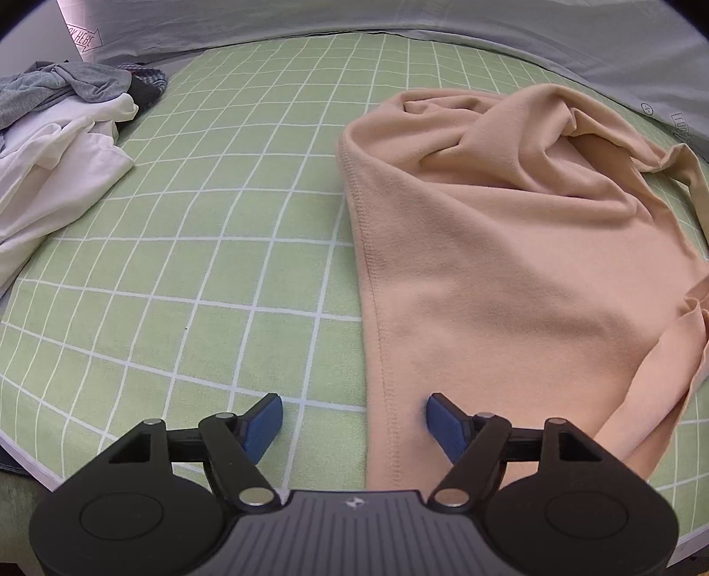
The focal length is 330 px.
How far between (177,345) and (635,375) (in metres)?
0.285

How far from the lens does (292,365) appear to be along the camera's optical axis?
6.60 inches

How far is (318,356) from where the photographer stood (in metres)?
0.169

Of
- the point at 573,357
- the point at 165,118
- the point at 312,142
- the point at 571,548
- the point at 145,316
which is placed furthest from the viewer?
the point at 165,118

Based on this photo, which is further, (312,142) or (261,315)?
(312,142)

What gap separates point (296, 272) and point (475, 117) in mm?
186

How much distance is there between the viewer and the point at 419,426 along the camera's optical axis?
149 mm

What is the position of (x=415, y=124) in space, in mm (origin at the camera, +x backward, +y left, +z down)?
(-205, -46, -144)

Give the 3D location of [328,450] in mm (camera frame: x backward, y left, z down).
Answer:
(-150, 12, 61)

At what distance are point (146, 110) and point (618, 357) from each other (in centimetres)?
55.3

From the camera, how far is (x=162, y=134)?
0.272 meters

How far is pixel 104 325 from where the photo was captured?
0.587 ft

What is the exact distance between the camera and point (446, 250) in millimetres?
172

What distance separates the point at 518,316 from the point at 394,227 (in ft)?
0.276

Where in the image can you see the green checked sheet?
[212,248]

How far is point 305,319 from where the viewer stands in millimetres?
178

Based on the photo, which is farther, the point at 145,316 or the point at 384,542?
the point at 145,316

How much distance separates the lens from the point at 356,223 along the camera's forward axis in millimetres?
174
